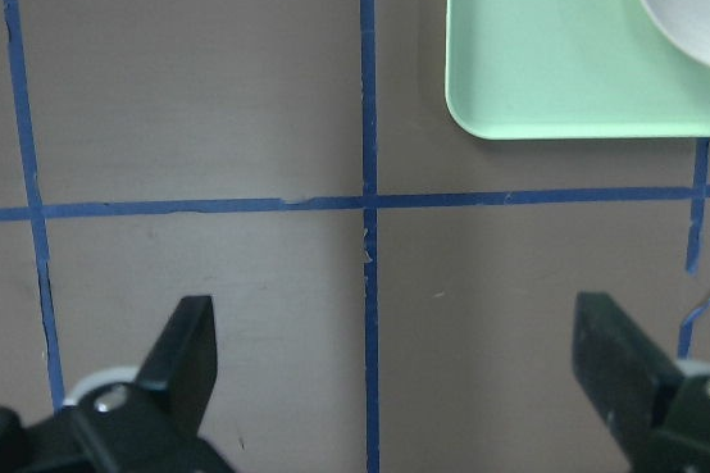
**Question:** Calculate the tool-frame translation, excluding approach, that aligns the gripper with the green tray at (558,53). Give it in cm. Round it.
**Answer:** 13 centimetres right, 6 centimetres up

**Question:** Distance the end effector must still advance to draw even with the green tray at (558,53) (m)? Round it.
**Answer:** 0.28 metres

